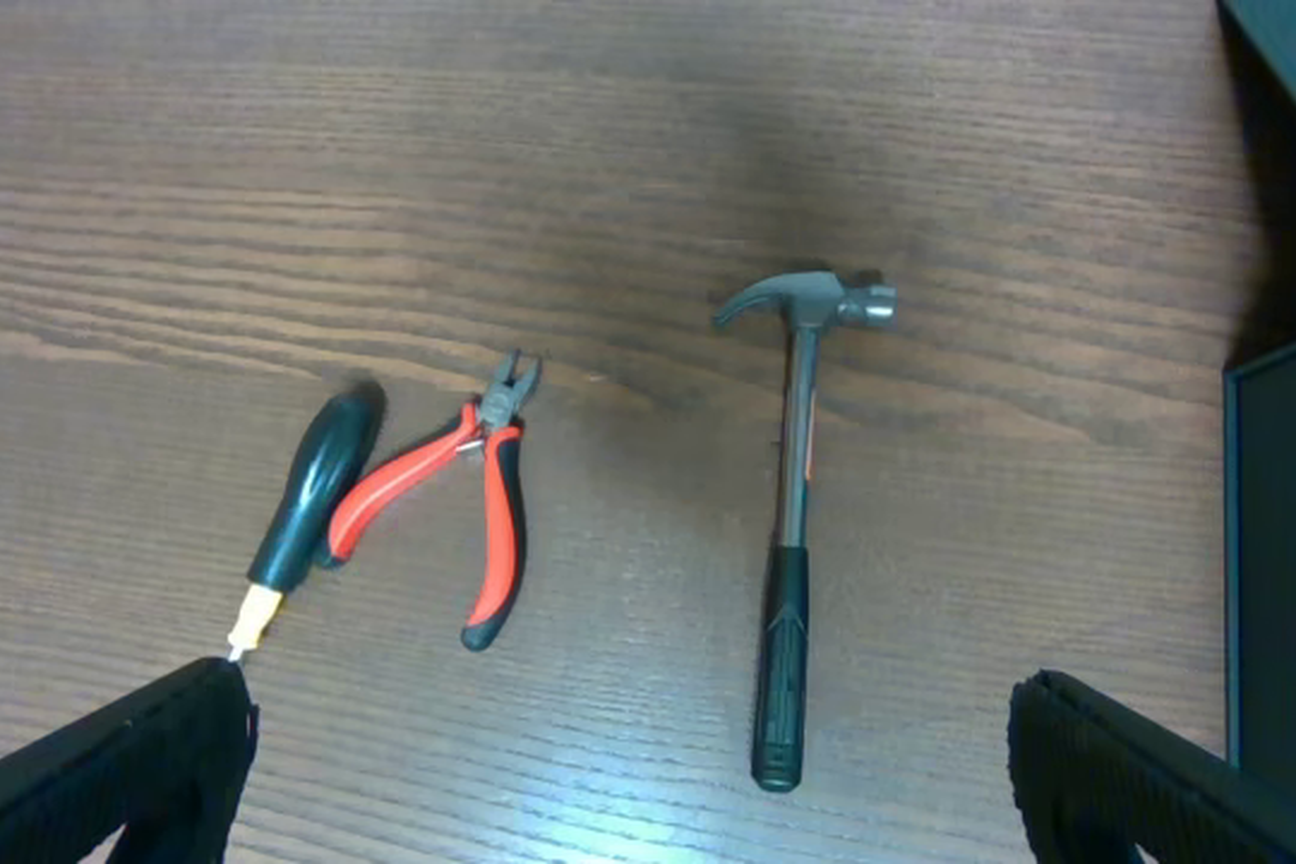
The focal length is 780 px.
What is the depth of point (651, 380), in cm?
30.1
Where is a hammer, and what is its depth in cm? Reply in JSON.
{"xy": [817, 303], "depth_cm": 29.0}
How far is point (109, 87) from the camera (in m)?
0.351
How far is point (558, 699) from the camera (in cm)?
28.1
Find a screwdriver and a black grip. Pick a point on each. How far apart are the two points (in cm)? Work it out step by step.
Screwdriver: pixel (344, 430), depth ≈ 28.9 cm
Black grip: pixel (786, 608), depth ≈ 27.1 cm
Offset across the image ≈ 17.2 cm
Depth offset = 28.9 - 27.1 = 1.8 cm
Total distance = √(offset across the image² + depth offset²) = √(17.2² + 1.8²) = 17.3 cm
